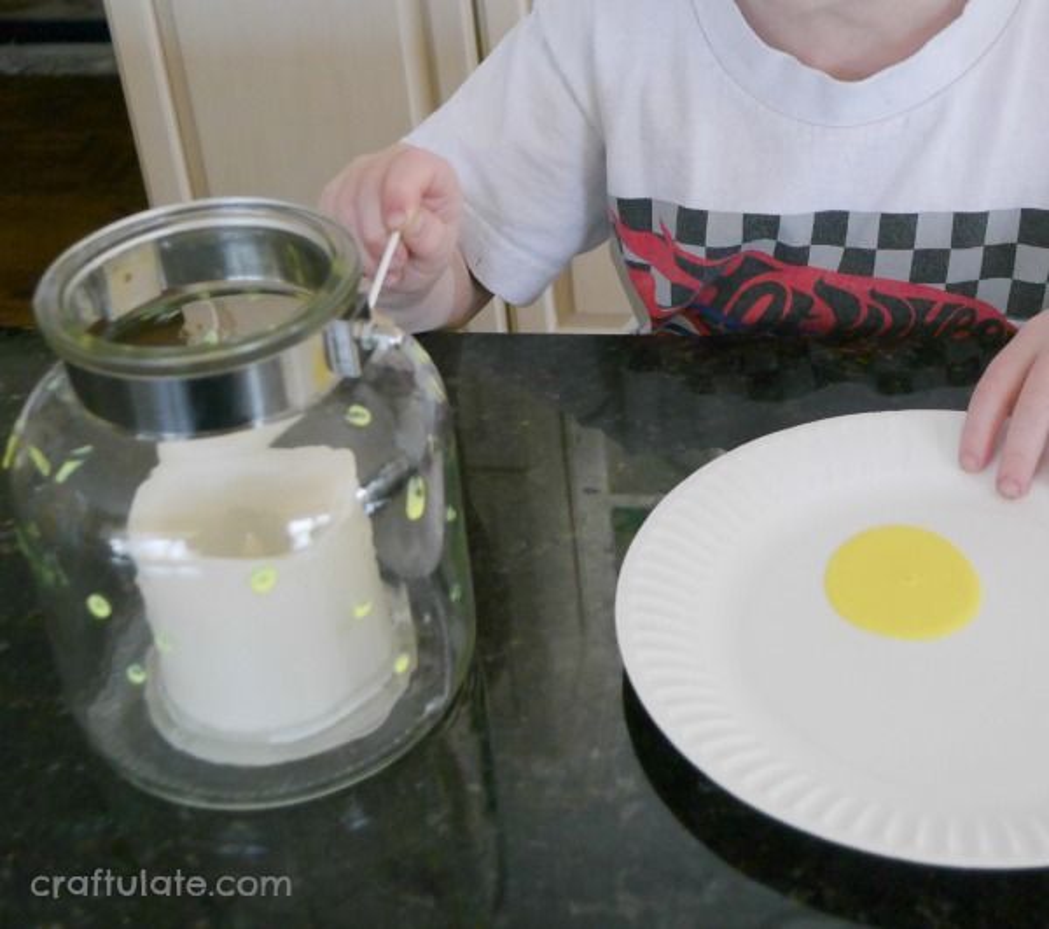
I'm curious how wide the white candle inside jar seen at (259, 590) is. Answer in cm.

Best guess: 8.2 cm.

Figure out the length of the jar glass rim seen at (170, 230). Answer in cm.

Best guess, 11.0 cm.

To grasp the yellow paint blob seen at (903, 583), what opening width is needed in cm?

5.8 cm wide.

